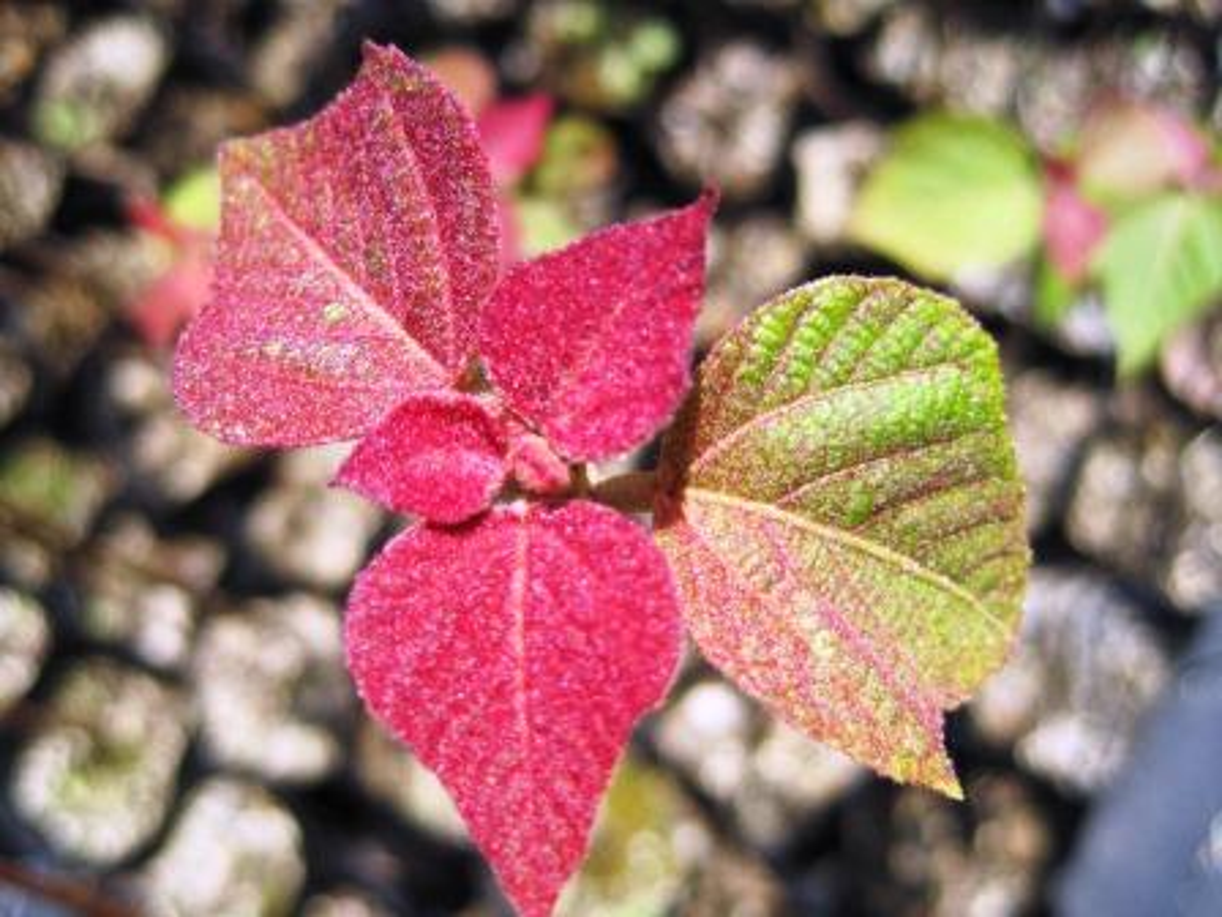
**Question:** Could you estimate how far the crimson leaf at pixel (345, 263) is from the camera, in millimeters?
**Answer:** From the lens, the crimson leaf at pixel (345, 263) is about 201 millimeters away.

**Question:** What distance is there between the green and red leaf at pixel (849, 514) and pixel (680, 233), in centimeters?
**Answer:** Measured in 3D, the distance from the green and red leaf at pixel (849, 514) to pixel (680, 233) is 3.3 centimeters.

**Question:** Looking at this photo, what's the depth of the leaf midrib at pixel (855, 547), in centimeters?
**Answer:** The leaf midrib at pixel (855, 547) sits 19.6 centimeters from the camera.

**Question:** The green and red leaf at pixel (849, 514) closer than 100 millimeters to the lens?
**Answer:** No.

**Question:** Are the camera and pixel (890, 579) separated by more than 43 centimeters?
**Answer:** No.

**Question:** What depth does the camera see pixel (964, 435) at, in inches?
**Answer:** Pixel (964, 435) appears at a camera distance of 7.6 inches.

